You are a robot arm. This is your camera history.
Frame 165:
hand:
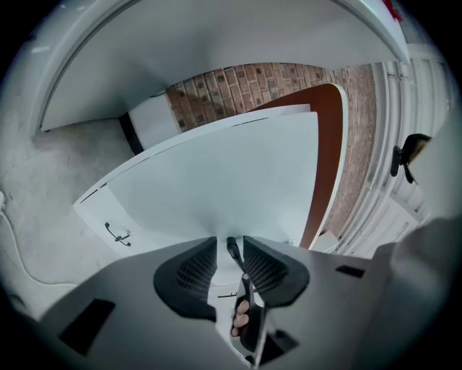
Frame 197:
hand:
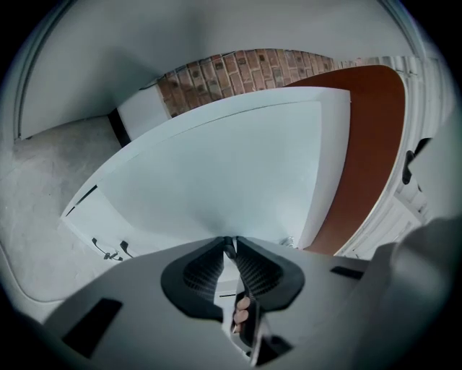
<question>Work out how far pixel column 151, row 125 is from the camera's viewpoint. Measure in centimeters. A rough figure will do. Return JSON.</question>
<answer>{"answer_cm": 46}</answer>
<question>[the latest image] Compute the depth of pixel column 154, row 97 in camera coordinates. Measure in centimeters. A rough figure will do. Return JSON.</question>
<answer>{"answer_cm": 39}</answer>
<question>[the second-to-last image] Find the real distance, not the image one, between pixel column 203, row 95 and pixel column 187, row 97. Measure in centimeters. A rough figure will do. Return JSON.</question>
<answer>{"answer_cm": 9}</answer>
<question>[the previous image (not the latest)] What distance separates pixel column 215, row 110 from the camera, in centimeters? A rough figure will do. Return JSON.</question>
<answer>{"answer_cm": 56}</answer>
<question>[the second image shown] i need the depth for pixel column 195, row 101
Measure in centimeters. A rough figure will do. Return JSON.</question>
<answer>{"answer_cm": 46}</answer>
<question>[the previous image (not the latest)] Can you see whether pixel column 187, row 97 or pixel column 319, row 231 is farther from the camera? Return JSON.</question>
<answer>{"answer": "pixel column 187, row 97"}</answer>
